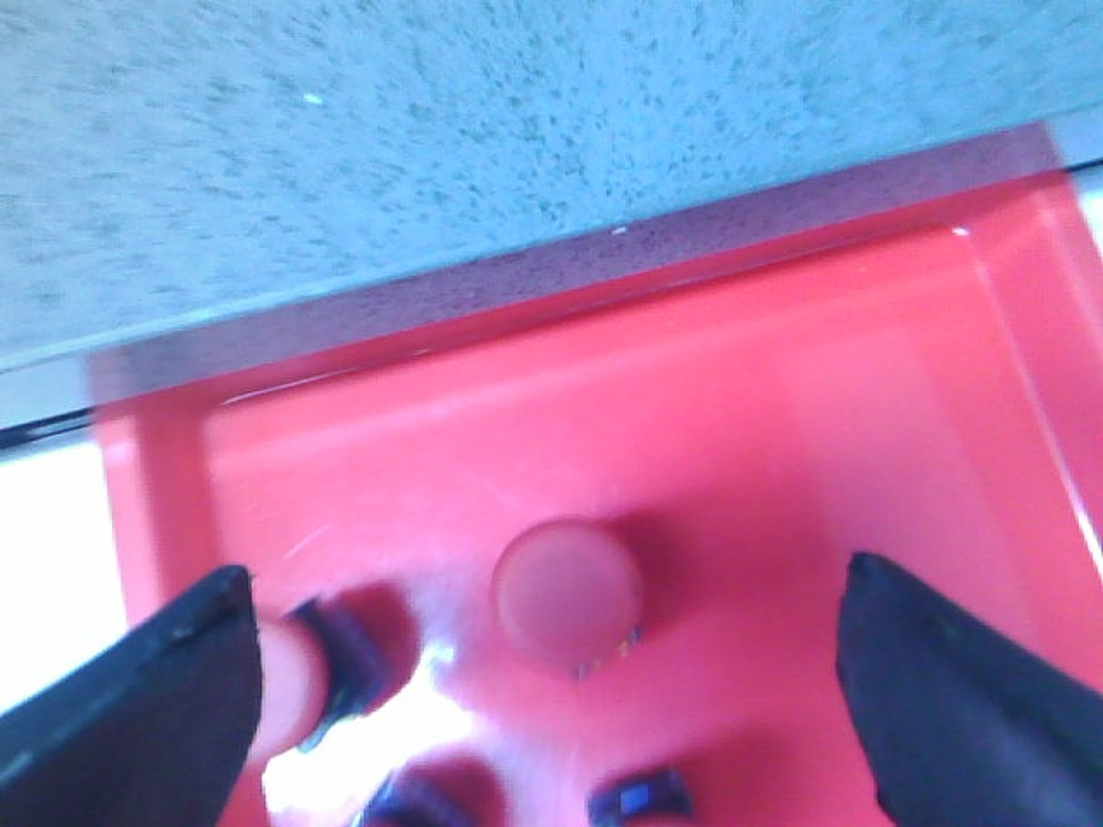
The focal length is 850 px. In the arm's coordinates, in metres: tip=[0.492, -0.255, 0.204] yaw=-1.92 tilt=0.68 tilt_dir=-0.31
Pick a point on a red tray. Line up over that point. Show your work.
Red tray: at (776, 448)
Going straight down, the gripper lands at: (578, 648)
Error right in the picture ≈ 0.070 m
Error up in the picture ≈ 0.068 m
Picture right, in the arm's axes = (cos(yaw), sin(yaw)) = (cos(-1.92), sin(-1.92)) = (-0.342, -0.940)
Picture up, in the arm's axes = (-sin(yaw), cos(yaw)) = (0.940, -0.342)
Move = error right × picture right + error up × picture up = 0.070 × (-0.342, -0.940) + 0.068 × (0.940, -0.342) = (0.040, -0.089) m
Goal = tip + move = (0.492, -0.255) + (0.040, -0.089) = (0.532, -0.344) m
Length of the move = √(0.040² + (-0.089)²) = 0.098 m
Lined up already (within 0.02 m)? 0.098 ≥ 0.02, so no
